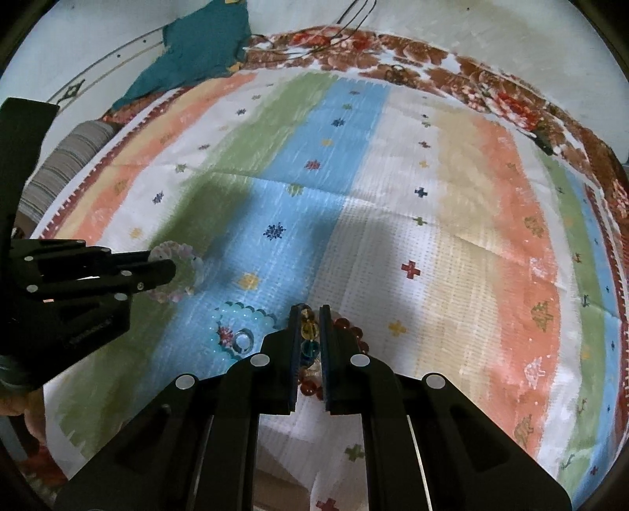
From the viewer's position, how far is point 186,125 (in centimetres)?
37.8

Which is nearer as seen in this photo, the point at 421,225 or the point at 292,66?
the point at 421,225

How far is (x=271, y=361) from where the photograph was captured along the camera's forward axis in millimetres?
77

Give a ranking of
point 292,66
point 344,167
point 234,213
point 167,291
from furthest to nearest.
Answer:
point 292,66, point 344,167, point 234,213, point 167,291

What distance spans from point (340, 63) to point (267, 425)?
750 mm

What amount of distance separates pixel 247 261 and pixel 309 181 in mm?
124

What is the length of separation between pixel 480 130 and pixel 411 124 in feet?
0.569

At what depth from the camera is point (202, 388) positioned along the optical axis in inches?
2.56

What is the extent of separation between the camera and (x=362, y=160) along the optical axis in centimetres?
29.9

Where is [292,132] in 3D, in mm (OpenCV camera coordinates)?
(-33, -192, 338)

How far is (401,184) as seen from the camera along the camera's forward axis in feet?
0.901

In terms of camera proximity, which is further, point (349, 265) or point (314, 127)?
point (314, 127)

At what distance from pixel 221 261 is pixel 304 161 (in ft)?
0.552

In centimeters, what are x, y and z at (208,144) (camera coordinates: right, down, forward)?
(-17.0, -18.2, 33.5)

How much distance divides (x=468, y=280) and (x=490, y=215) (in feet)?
0.371

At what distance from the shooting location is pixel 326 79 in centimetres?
44.3

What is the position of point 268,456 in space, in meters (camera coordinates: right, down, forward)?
(-0.037, 0.163, 0.146)

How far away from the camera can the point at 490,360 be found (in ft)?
0.561

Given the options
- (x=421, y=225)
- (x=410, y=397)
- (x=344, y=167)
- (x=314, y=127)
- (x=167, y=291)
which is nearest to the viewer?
(x=410, y=397)

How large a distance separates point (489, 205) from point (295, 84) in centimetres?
45.1

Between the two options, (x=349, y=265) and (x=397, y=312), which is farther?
(x=349, y=265)

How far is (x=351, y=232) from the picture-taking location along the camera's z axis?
24.1 centimetres

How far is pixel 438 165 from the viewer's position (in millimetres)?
294
